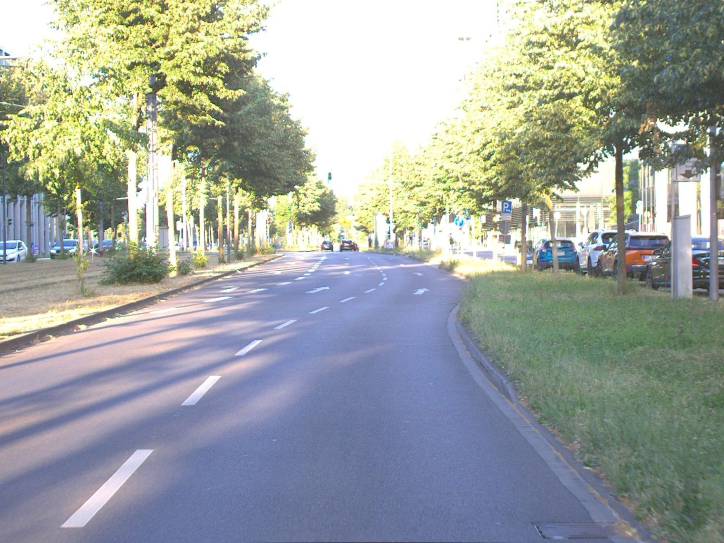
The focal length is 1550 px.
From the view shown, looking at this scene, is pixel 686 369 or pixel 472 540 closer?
pixel 472 540

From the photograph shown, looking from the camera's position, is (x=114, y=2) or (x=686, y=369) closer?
(x=686, y=369)

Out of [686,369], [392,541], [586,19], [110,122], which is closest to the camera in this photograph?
[392,541]

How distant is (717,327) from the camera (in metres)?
21.5

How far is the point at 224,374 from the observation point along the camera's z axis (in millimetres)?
17424

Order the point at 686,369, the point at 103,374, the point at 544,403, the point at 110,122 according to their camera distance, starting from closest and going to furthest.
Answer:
1. the point at 544,403
2. the point at 686,369
3. the point at 103,374
4. the point at 110,122

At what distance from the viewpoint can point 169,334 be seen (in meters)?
24.3

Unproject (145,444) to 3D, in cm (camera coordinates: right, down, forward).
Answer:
(-162, 129, 1164)

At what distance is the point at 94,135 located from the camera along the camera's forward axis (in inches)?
1299

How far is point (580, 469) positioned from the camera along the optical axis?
1066 centimetres

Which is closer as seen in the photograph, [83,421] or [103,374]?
[83,421]

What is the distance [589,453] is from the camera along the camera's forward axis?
36.6ft

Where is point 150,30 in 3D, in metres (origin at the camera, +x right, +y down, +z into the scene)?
(-5.72, -6.45, 41.86)

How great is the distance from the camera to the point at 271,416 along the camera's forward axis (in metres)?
13.4

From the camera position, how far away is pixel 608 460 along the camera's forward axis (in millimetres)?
10429

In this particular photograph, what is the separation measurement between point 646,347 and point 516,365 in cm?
240

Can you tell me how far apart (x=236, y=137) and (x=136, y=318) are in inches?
941

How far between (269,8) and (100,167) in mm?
10465

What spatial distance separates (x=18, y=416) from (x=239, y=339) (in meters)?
10.3

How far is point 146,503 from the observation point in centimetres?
913

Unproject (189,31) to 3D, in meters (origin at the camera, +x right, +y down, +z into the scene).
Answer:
(-4.52, -6.24, 40.58)

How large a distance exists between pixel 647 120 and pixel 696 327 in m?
10.1

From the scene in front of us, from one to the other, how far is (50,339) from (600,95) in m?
14.4
